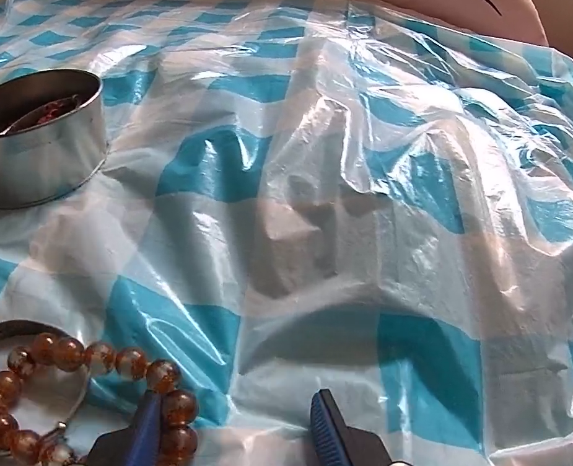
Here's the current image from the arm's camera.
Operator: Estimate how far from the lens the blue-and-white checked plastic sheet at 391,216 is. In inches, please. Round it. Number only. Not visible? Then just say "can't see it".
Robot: 7
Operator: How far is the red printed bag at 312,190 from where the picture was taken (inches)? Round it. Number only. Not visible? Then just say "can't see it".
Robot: can't see it
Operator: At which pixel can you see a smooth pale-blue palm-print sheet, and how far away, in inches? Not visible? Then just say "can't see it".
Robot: can't see it
